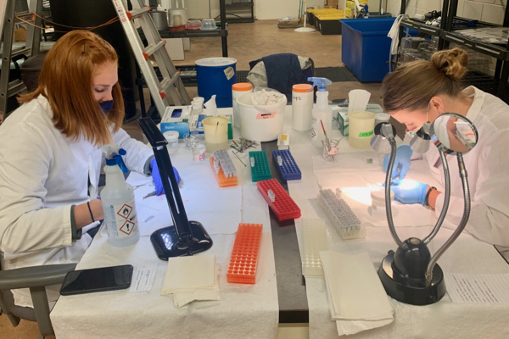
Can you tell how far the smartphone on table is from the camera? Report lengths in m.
1.3 m
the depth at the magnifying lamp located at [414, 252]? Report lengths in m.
1.2 m
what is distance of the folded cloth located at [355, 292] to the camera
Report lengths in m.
1.2 m
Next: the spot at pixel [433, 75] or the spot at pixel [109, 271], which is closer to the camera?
the spot at pixel [109, 271]
